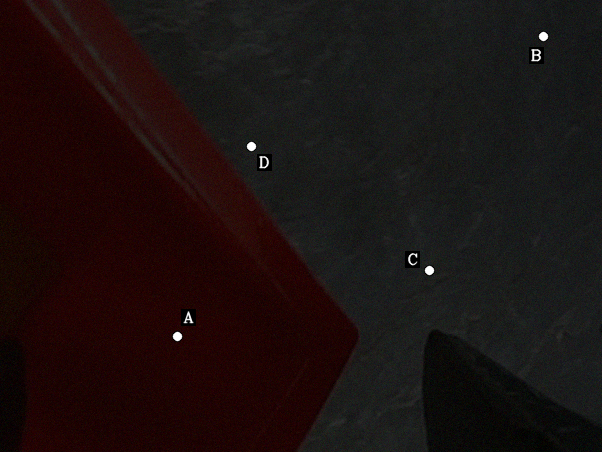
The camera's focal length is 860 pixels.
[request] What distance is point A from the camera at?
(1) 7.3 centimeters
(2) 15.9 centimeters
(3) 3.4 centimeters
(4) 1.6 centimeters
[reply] (2)
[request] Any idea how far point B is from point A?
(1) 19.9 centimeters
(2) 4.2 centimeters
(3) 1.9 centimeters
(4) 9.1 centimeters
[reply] (1)
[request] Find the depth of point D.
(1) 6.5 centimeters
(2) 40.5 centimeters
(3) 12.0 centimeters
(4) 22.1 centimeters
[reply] (4)
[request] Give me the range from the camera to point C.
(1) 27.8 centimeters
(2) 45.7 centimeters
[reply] (1)
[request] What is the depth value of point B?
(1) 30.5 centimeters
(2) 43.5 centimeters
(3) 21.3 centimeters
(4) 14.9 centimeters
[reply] (1)
